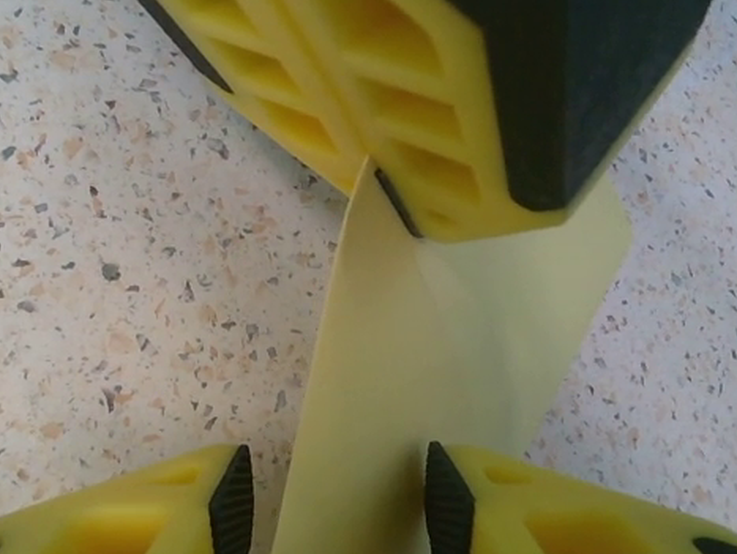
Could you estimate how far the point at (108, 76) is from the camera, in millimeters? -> ~128 mm
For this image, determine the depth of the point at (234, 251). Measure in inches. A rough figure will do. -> ~5 in
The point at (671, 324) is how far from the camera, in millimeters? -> ~181 mm
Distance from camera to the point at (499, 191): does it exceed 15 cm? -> no
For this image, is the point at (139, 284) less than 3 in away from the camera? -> no
